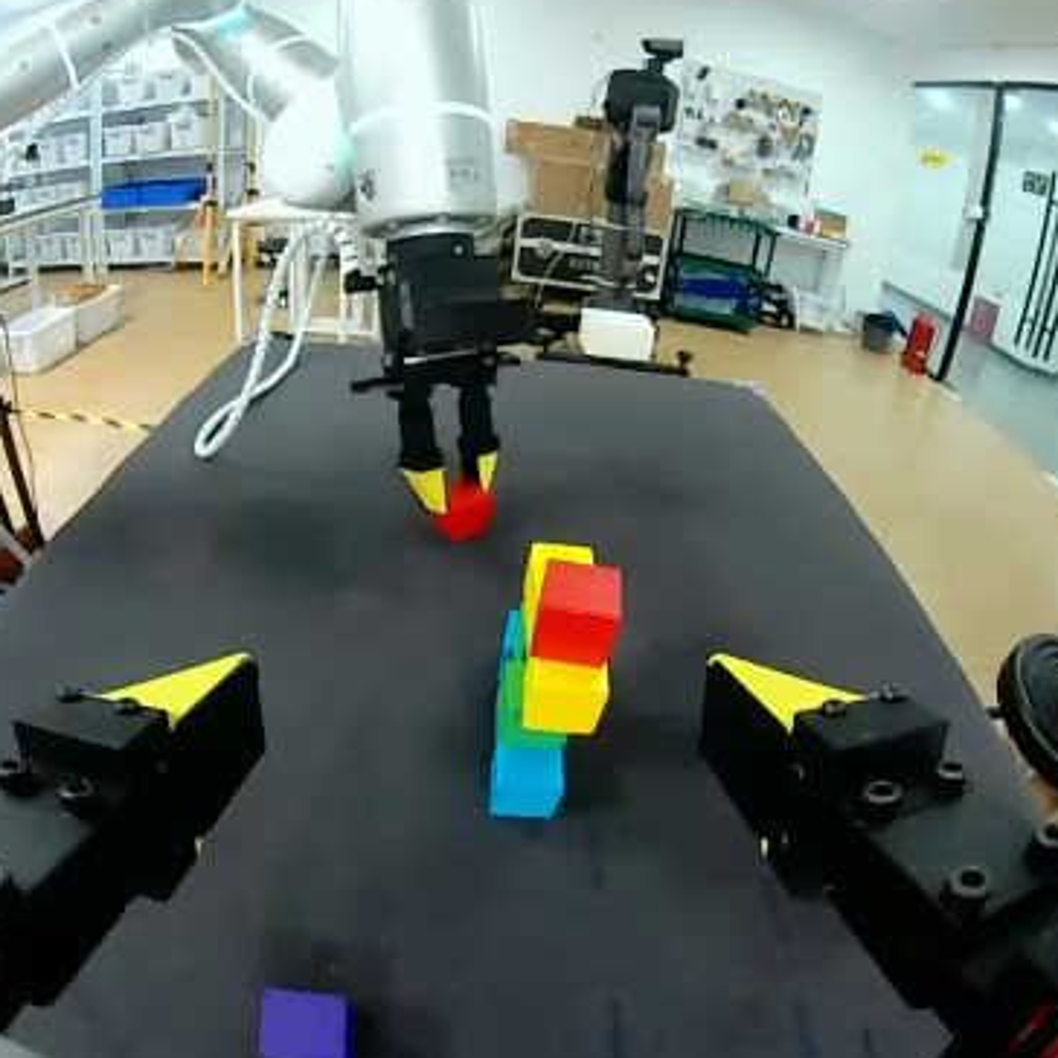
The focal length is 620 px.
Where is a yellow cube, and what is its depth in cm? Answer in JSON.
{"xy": [565, 696], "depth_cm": 22.6}
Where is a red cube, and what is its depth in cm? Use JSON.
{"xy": [579, 603], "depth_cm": 22.2}
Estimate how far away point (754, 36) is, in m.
3.475
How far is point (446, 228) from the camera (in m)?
0.386
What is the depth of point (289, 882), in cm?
20.3
